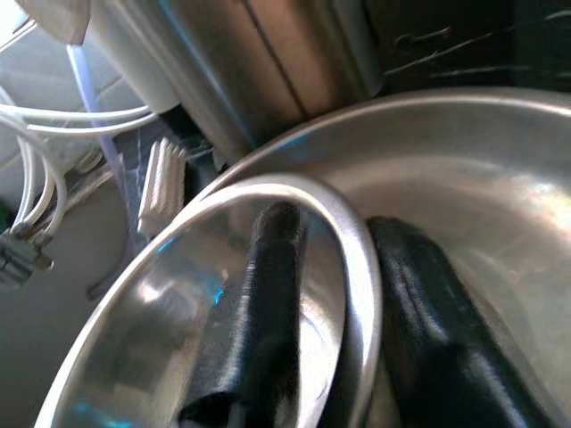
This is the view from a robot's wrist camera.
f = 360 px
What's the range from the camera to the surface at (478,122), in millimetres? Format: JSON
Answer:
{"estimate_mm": 123}
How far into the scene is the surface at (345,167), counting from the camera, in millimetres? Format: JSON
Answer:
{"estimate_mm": 165}
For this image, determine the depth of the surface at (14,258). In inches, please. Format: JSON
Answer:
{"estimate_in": 11}
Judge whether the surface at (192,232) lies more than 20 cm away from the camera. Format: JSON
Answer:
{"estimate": false}
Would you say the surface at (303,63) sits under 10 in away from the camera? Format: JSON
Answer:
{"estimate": true}
